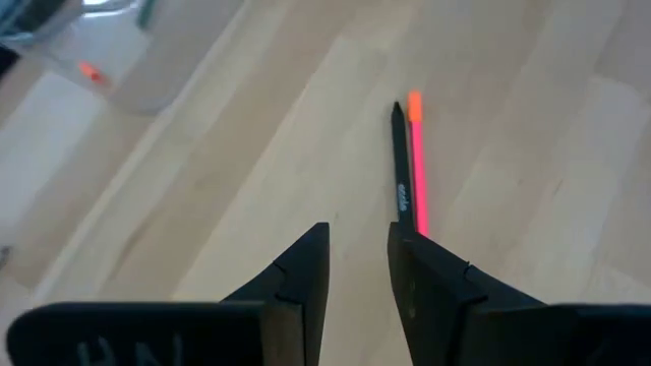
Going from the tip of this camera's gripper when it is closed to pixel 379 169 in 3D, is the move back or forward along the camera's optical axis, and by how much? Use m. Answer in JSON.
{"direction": "forward", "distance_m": 0.132}

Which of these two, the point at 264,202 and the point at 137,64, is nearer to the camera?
the point at 264,202

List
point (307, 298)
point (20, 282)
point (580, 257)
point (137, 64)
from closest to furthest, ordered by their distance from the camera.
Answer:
1. point (307, 298)
2. point (580, 257)
3. point (20, 282)
4. point (137, 64)

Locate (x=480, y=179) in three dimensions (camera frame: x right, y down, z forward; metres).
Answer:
(0.109, -0.005, 0.235)

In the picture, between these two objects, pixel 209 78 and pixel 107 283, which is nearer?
pixel 107 283

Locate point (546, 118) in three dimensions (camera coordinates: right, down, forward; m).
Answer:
(0.162, -0.050, 0.242)

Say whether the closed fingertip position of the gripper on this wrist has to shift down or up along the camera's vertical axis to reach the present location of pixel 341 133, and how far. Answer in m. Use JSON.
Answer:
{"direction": "up", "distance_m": 0.059}

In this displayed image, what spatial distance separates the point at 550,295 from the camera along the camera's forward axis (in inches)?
8.40

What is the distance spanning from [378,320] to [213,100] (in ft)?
0.685

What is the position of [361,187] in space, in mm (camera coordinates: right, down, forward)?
(24, 1, 240)

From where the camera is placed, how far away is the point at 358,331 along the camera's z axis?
8.52 inches

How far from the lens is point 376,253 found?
22.8cm

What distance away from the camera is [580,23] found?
0.258m

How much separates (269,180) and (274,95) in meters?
0.071

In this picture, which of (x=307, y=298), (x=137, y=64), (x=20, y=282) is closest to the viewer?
(x=307, y=298)

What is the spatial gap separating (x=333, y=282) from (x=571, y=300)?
155 millimetres

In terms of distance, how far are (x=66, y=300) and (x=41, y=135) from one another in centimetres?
13.8

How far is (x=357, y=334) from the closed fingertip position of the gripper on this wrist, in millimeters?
133

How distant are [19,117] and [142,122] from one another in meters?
0.110

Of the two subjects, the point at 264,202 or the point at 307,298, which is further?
the point at 264,202

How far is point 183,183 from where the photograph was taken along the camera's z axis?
0.821 feet

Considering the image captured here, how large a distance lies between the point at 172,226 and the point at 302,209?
0.098 m

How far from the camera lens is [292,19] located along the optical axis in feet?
0.914

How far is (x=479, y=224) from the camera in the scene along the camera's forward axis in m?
0.227

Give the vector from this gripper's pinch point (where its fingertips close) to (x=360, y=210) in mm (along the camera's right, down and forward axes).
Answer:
(13, -2, 126)

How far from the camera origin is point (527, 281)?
21.6cm

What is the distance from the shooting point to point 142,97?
10.67 inches
